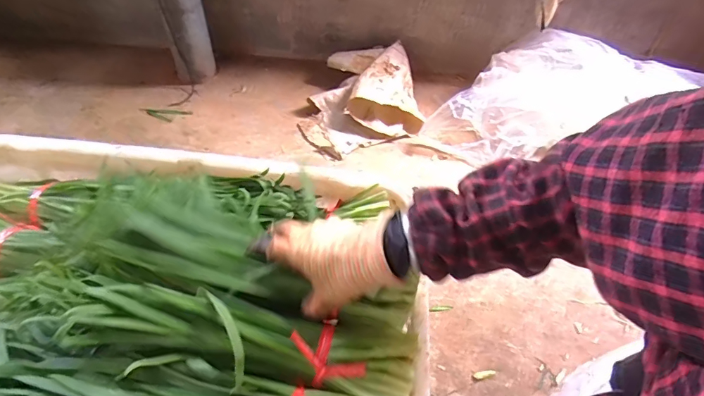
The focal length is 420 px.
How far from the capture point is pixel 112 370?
15.56 inches

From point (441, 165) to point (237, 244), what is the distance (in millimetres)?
751

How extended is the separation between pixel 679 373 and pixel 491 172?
0.666ft

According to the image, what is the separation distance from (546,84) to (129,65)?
1188 millimetres

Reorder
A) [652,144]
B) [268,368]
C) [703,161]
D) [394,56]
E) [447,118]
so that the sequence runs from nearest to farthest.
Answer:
1. [703,161]
2. [652,144]
3. [268,368]
4. [447,118]
5. [394,56]

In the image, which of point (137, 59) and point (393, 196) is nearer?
point (393, 196)

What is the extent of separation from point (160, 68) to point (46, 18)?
0.420 metres

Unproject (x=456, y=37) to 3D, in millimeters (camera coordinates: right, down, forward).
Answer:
(300, -460, 1217)

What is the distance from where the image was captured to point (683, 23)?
110.4 centimetres

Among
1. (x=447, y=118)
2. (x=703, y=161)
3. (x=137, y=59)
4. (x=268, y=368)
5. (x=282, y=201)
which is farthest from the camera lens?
(x=137, y=59)

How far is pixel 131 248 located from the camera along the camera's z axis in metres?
0.436

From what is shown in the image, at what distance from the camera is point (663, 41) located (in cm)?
116.1

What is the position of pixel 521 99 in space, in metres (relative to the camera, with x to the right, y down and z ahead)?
(0.421, -0.246, 1.054)

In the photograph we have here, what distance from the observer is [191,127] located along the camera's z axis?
1151 mm

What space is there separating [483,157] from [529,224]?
804 millimetres

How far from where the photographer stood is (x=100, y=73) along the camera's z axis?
1280 millimetres

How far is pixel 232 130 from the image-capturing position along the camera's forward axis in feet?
3.787

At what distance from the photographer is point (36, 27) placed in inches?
52.56

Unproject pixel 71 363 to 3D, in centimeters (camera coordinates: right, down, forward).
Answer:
(-26.2, 15.5, 39.6)

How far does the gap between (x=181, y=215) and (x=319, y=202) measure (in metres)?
0.195

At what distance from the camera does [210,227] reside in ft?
1.576

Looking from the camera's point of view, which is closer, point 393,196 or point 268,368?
point 268,368

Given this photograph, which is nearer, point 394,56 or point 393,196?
point 393,196
